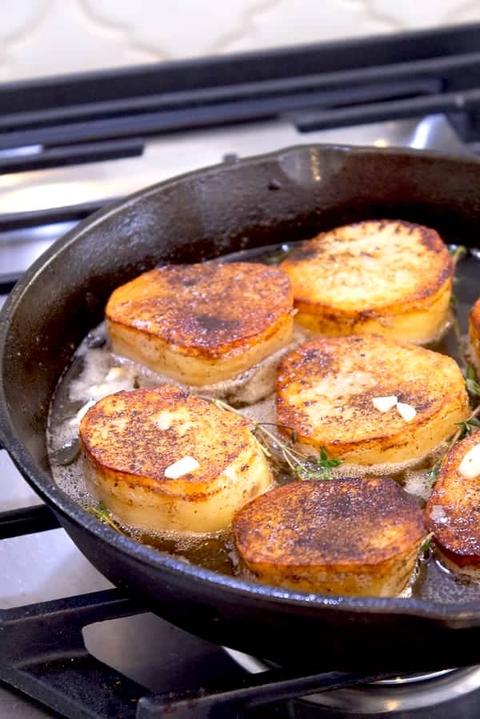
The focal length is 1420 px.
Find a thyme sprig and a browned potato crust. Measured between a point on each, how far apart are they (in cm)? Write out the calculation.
Thyme sprig: at (288, 450), depth: about 45.3 cm
Browned potato crust: at (158, 446), depth: about 44.2 cm
Offset in the image plane: about 4.1 cm
Depth offset = 45.3 - 44.2 = 1.1 cm
Straight-line distance = sqrt(offset in the image plane^2 + depth offset^2) = sqrt(4.1^2 + 1.1^2) = 4.2 cm
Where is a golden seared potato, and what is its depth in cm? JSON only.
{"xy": [369, 398], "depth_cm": 46.1}
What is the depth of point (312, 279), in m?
0.518
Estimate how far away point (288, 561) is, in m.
0.398
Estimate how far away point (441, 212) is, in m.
0.562
